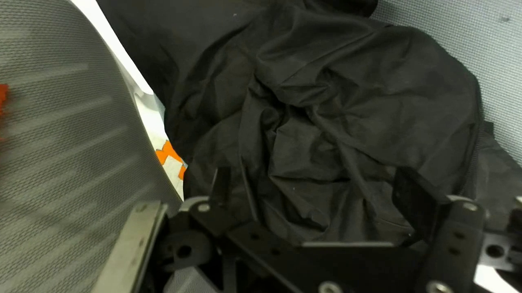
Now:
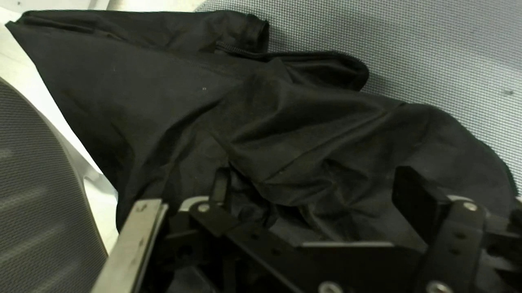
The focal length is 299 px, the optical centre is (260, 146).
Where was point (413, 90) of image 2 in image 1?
[419, 16]
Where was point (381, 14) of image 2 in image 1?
out of view
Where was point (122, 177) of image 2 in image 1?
[168, 91]
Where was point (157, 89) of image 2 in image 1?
[196, 15]
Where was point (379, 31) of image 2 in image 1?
out of view
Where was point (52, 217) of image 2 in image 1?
[118, 120]
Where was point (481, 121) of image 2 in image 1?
[475, 46]
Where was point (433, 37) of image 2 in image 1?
out of view
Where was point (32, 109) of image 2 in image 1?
[95, 32]
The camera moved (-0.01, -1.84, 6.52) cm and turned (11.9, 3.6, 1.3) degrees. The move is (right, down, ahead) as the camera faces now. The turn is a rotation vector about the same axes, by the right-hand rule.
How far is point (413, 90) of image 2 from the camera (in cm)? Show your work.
Same point in image 1: (419, 16)
Lens distortion: small
Corrected for the turn = (419, 16) rotated by (-11.9, -3.6, -1.3) degrees = (384, 84)
Shift in x = 384 - 413 = -29 px
Pixels from centre = 384 - 260 = 124 px
Depth = (focal length * move right - pixels from centre * move ahead) / shift = (299 * (-0.01) - 124 * 6.52) / (-29) = (-2.99 - 808.48) / (-29) = -811.47 / (-29) = 28.0 cm
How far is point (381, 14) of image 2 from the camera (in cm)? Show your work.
Same point in image 1: out of view, so can't triangulate
Estimated depth ≈ 28.3 cm
